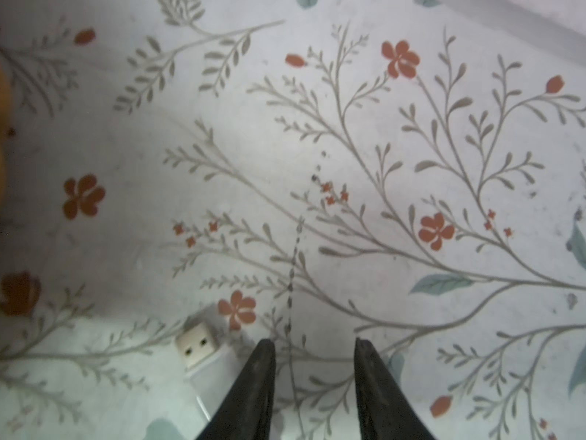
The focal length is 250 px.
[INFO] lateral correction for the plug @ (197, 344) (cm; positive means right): -4.7
